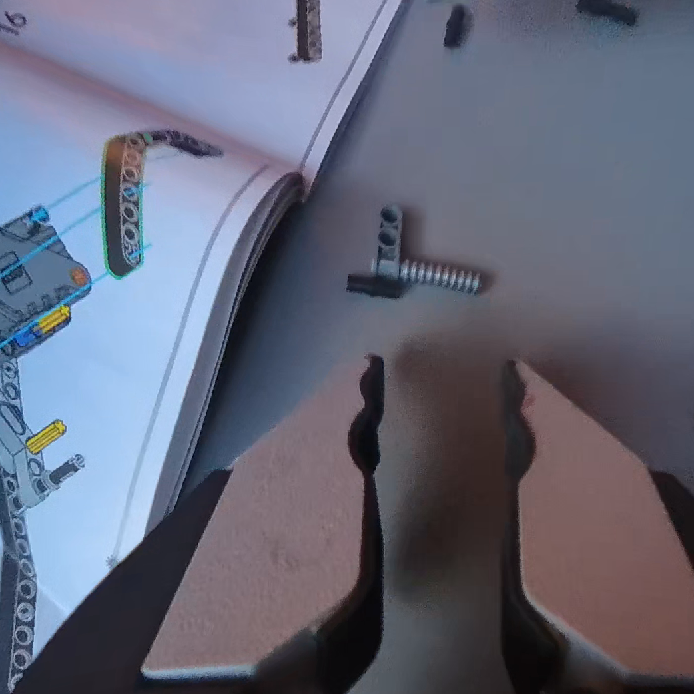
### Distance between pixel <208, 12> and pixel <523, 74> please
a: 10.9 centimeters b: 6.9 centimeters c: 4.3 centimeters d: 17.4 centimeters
a: 10.9 centimeters

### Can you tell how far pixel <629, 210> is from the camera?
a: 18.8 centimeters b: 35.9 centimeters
a: 18.8 centimeters

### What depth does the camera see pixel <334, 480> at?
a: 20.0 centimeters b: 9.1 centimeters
b: 9.1 centimeters

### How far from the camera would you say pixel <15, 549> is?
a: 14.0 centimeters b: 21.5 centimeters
a: 14.0 centimeters

